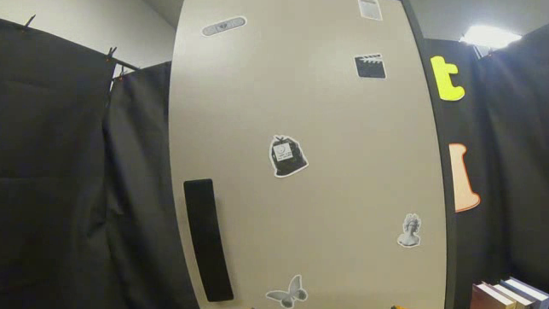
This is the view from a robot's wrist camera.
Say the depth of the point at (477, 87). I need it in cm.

103.4 cm or so.

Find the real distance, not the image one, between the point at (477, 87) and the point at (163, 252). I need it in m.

Roughly 1.554 m.

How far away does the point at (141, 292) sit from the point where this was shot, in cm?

It's roughly 83.6 cm from the lens.

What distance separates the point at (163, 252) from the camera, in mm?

Roughly 889 mm.

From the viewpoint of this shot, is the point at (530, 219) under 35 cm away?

no

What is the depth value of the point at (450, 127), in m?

Close to 0.980 m.

